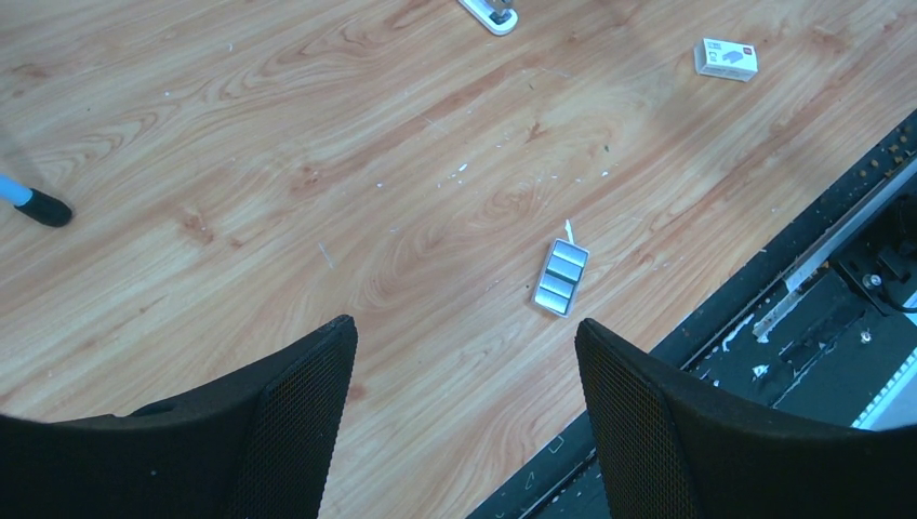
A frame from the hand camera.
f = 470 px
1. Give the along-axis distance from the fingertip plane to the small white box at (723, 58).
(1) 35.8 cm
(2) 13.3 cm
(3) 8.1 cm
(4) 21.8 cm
(1) 35.8 cm
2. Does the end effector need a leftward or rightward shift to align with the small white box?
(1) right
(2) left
(1) right
